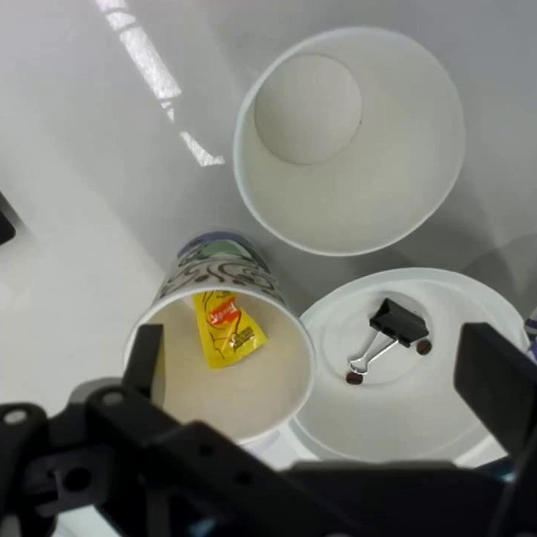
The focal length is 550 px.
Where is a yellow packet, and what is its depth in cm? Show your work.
Position in the image: (226, 332)
Edge pixels: (200, 334), (250, 317)
Size in the image = sqrt((250 - 200)**2 + (334 - 317)**2) = 53 px
True size ~ 3.1 cm
Depth = focal length * true size / size in the image = 550 * 3.1 / 53 = 32.2 cm
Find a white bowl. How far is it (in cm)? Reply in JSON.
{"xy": [386, 428], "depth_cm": 37.0}
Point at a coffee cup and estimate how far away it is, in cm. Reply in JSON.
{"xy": [245, 396], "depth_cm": 28.1}
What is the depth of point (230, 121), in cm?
31.2
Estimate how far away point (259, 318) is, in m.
0.31
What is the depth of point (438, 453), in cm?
34.8
